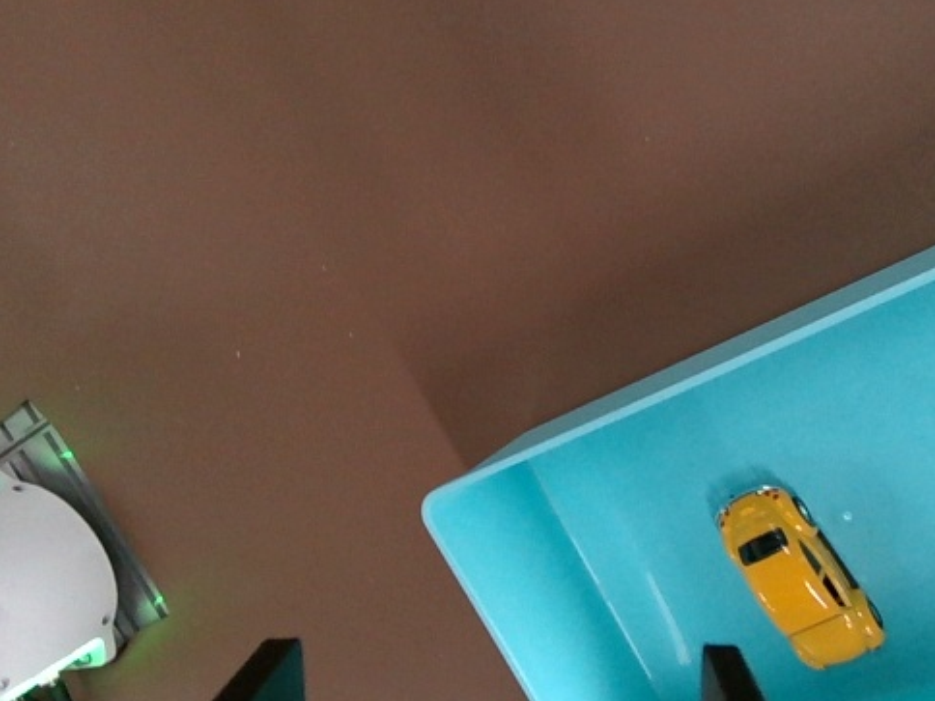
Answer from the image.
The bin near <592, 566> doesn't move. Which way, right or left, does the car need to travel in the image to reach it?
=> left
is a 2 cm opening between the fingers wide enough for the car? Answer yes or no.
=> no
